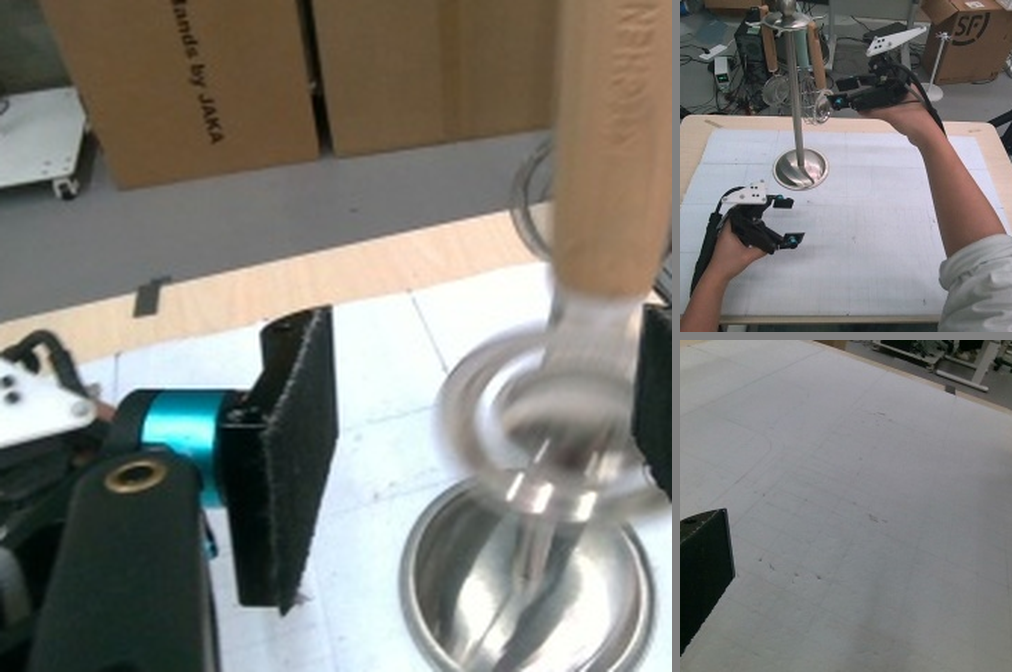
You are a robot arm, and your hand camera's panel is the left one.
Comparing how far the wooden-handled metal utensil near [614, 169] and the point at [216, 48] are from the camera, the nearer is the wooden-handled metal utensil near [614, 169].
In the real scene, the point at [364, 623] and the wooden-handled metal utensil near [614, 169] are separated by 290 mm, point to point.
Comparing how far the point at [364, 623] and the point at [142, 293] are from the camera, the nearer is the point at [364, 623].
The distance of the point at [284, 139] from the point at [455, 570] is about 1725 mm.
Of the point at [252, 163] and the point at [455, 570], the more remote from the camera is the point at [252, 163].
